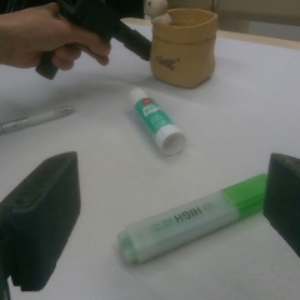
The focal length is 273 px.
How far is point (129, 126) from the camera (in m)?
0.296
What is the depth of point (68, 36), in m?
0.293
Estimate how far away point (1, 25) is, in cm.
27.4
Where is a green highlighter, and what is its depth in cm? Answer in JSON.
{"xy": [195, 216], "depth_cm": 18.1}
